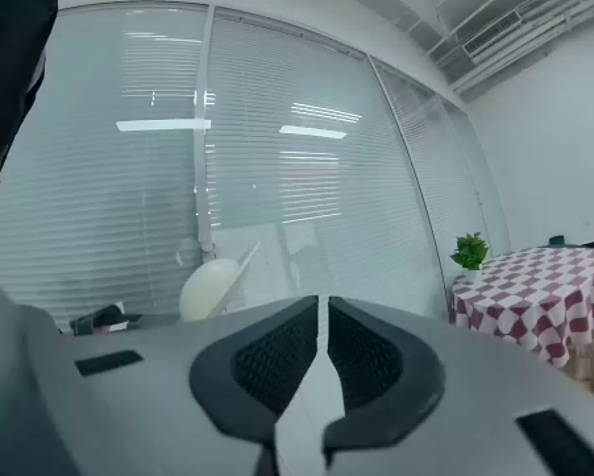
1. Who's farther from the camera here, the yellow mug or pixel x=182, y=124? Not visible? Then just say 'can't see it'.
can't see it
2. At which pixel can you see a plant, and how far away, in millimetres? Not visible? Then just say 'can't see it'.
x=470, y=251, 764 millimetres
